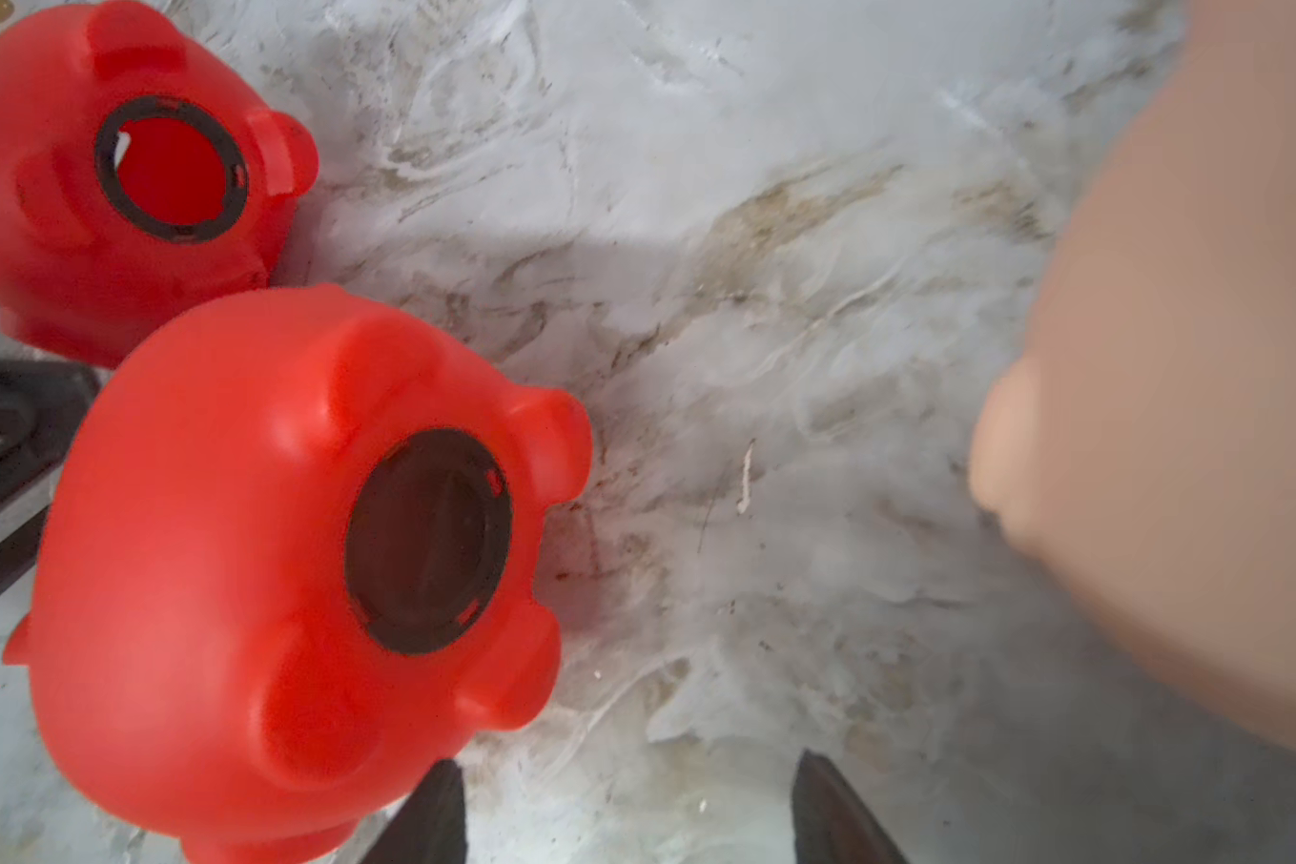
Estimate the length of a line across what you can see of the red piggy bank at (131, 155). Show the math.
Actual span ≈ 11.1 cm
Endpoints: (0, 322), (212, 54)
Span in pixels = √((212 − 0)² + (322 − 54)²) = 342 px
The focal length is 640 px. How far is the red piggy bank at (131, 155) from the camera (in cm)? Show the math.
Depth = focal length × actual span ÷ span in pixels = 640 × 11.1 ÷ 342 = 20.8 cm
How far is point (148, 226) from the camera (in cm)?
21.6
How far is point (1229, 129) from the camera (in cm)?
8.0
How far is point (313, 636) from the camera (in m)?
0.107
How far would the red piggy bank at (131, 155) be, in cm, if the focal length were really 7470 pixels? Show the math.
Depth = focal length × actual span ÷ span in pixels = 7470 × 11.1 ÷ 342 = 242.4 cm
